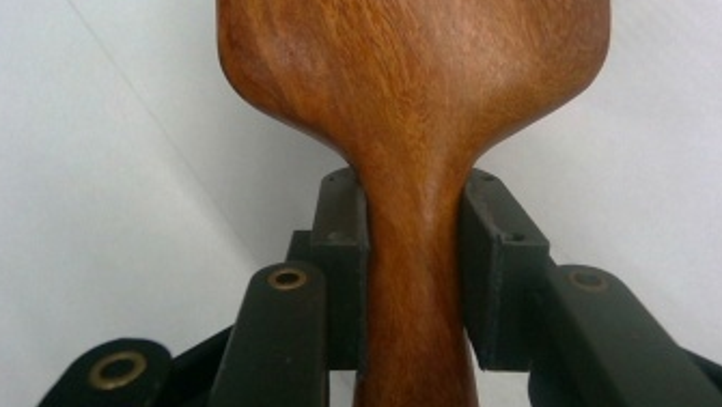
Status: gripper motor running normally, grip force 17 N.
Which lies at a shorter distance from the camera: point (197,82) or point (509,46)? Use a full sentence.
Comparing how far point (197,82) and point (509,46) are from the camera, the nearer is point (509,46).
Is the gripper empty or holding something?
The gripper is holding something by its narrow part.
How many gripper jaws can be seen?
There are two gripper jaws.
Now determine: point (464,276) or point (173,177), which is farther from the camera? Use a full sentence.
Checking point (464,276) against point (173,177), the farther from the camera turns out to be point (173,177).
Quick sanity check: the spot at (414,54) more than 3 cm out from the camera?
Yep.
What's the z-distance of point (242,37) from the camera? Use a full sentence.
The camera is separated from point (242,37) by 7.9 cm.
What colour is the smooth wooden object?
Reddish brown
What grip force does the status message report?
17 N
